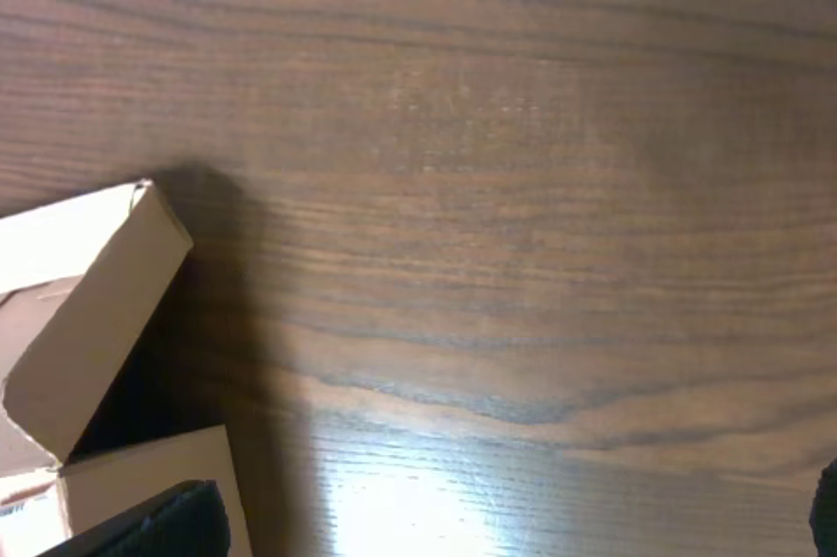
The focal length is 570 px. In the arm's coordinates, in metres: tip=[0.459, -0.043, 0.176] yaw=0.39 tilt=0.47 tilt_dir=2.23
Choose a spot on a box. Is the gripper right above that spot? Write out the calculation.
Box: pixel (58, 273)
Going straight down, the gripper lands at: (553, 393)
Offset right in the picture ≈ -0.271 m
Offset up in the picture ≈ 0.061 m
Picture right, in the arm's axes = (cos(yaw), sin(yaw)) = (cos(0.39), sin(0.39)) = (0.925, 0.380)
Picture up, in the arm's axes = (-sin(yaw), cos(yaw)) = (-0.380, 0.925)
Move = offset right * picture right + offset up * picture up = -0.271 * (0.925, 0.380) + 0.061 * (-0.380, 0.925) = (-0.274, -0.047) m
New position = tip + move = (0.459, -0.043) + (-0.274, -0.047) = (0.185, -0.090) m
Distance to move = sqrt((-0.274)^2 + (-0.047)^2) = 0.278 m
Lined up (within 0.02 m)? 0.278 >= 0.02, so no
